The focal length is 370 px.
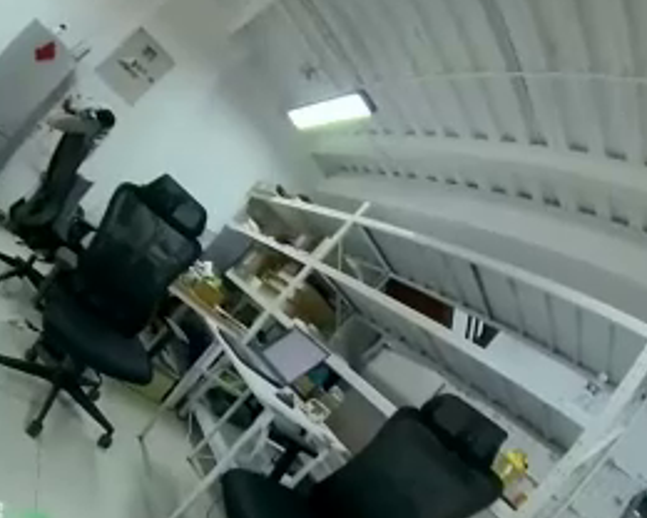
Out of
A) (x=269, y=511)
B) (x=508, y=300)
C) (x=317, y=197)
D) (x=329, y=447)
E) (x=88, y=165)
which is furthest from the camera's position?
(x=317, y=197)

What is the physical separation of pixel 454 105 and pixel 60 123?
8.444 ft

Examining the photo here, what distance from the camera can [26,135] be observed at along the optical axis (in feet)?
9.858

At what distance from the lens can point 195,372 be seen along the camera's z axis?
1.974 m

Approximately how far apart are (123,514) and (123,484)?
189 millimetres

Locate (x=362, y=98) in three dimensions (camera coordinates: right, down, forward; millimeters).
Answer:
(270, -1137, 2752)

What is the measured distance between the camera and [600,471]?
1.978 metres

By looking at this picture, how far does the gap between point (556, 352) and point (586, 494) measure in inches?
43.73

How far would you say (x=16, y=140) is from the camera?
9.471ft

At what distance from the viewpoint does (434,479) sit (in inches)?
43.73

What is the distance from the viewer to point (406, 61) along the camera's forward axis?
9.247 ft

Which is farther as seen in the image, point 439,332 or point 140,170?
point 140,170

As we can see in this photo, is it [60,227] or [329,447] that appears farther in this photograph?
[60,227]

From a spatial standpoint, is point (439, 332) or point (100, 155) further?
point (100, 155)

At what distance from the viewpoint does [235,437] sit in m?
2.178

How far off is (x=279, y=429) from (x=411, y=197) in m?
2.912

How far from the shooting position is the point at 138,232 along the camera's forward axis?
1740mm

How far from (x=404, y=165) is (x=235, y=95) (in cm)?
192.5

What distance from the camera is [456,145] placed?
2.981 metres

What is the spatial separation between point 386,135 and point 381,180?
60.8 cm

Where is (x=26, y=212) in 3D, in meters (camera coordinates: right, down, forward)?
(-1.781, -0.406, 2.020)

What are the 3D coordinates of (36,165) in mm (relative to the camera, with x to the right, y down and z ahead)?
(-2621, -1060, 3152)

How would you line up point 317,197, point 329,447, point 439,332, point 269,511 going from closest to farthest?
point 269,511, point 329,447, point 439,332, point 317,197
